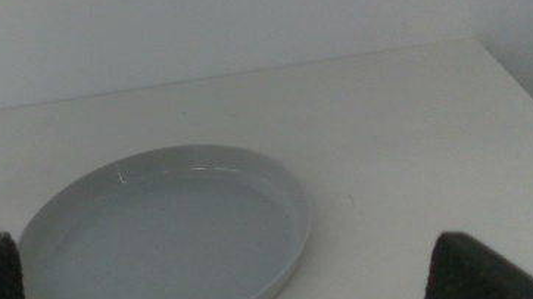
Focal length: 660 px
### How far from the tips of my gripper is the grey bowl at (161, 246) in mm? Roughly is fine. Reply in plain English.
Estimated at 306 millimeters.

